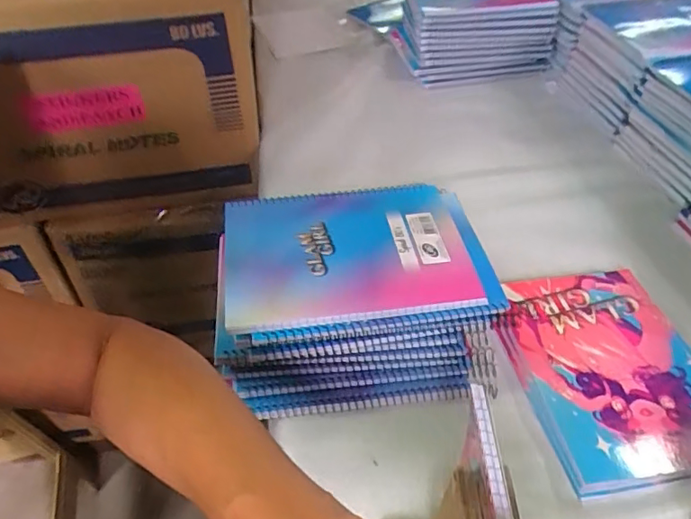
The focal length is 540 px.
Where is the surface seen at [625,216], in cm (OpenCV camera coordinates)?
(32.9, -5.0, 64.0)

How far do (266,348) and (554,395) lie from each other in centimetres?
23.5

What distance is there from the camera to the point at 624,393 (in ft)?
1.468

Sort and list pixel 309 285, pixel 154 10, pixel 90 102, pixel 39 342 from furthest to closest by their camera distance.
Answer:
pixel 90 102 → pixel 154 10 → pixel 309 285 → pixel 39 342

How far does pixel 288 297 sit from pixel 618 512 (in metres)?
0.289

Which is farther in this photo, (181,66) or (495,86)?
(495,86)

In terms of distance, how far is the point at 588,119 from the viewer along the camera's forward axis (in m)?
0.758

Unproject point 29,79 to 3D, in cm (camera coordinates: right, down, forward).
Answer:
(-36.9, -20.9, 63.5)

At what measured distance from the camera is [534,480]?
1.367ft

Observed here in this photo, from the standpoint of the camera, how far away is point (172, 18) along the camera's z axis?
23.82 inches

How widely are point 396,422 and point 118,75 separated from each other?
0.515 m

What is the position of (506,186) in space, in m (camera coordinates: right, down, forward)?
(0.203, -0.093, 0.689)

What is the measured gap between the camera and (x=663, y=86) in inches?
26.34

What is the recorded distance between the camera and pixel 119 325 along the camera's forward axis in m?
0.348

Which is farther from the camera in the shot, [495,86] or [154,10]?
[495,86]

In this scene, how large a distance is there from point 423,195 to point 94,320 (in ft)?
0.961

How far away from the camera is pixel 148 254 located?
84.0 centimetres

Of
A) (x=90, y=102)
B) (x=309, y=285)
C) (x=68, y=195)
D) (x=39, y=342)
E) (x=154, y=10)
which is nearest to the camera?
(x=39, y=342)

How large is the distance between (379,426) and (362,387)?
3.4 centimetres

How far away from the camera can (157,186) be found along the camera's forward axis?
766 millimetres

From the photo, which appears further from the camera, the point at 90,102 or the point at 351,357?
the point at 90,102

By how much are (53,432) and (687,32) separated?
1443 mm

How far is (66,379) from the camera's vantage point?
1.009ft
